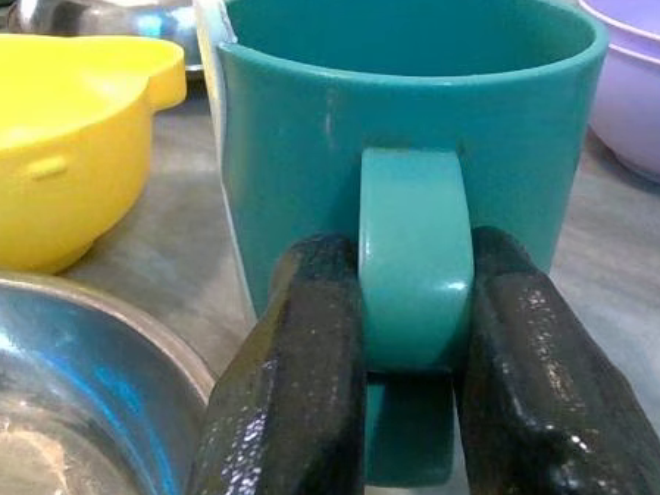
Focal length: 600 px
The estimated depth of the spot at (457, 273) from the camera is 7.2 cm.
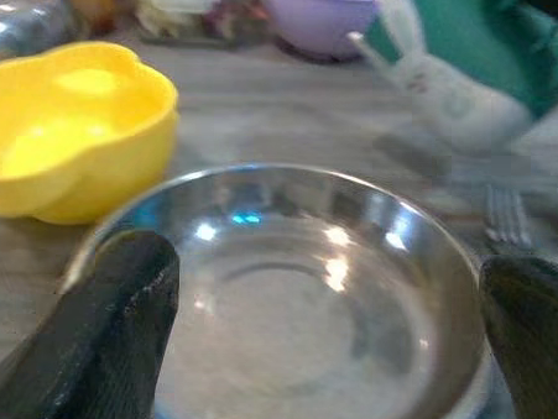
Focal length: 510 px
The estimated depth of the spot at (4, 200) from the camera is 19.6 cm.
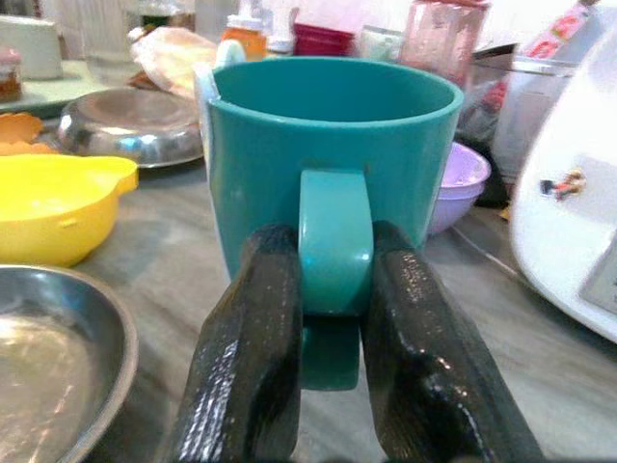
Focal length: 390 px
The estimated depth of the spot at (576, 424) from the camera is 22.2 cm.
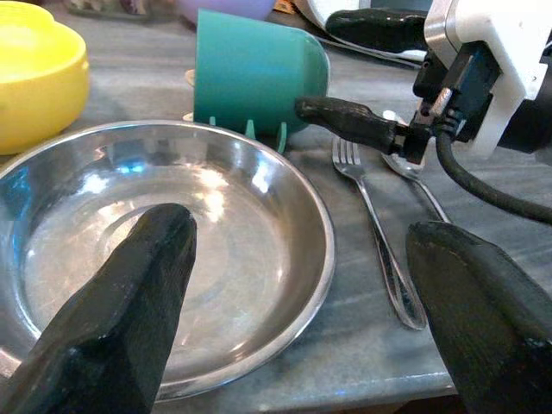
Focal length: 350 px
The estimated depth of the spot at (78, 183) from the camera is 19.8 cm.
